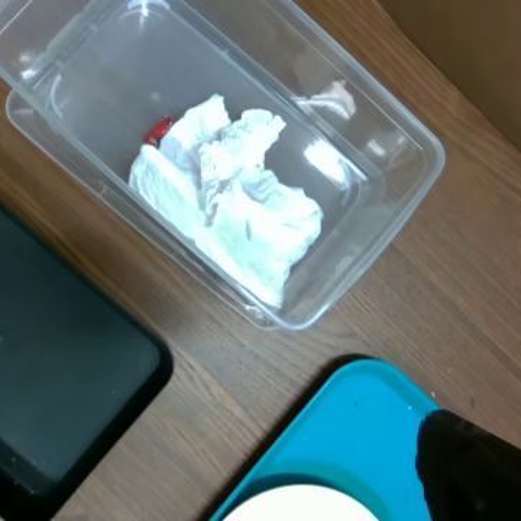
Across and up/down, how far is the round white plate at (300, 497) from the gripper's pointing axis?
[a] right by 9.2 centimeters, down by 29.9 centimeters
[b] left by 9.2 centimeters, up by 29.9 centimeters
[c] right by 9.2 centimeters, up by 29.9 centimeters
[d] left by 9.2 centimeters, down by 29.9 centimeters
a
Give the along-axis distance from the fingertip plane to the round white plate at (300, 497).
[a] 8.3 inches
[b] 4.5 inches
a
